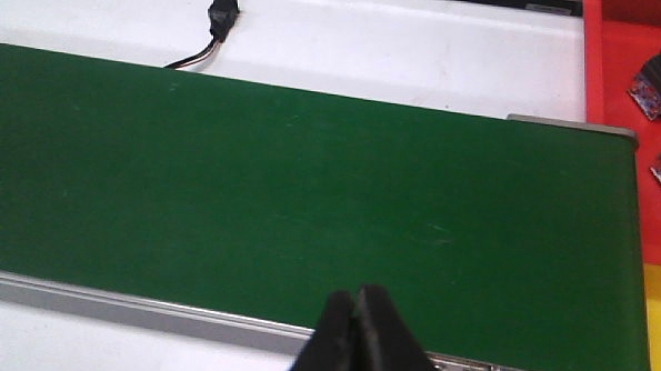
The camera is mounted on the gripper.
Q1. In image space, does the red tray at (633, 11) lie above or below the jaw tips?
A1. above

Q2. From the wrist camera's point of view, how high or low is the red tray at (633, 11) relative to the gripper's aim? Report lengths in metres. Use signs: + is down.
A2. -0.044

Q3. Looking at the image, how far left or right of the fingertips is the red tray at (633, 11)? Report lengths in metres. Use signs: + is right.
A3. +0.226

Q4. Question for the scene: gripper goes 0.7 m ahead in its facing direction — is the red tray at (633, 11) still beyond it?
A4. nope

